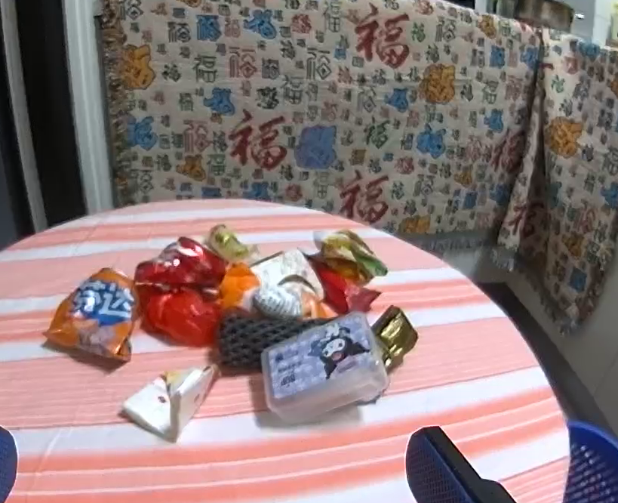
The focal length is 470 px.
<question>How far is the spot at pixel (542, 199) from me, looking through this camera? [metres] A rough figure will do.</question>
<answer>1.01 m</answer>
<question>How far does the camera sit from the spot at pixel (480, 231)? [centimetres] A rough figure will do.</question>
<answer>116 cm</answer>
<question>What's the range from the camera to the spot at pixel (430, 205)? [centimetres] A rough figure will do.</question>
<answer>108 cm</answer>
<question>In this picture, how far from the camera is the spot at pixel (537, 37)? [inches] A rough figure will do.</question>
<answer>36 in</answer>
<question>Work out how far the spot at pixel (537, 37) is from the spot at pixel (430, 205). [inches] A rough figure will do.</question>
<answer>20 in</answer>
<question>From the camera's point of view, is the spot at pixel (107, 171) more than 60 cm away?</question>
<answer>yes</answer>
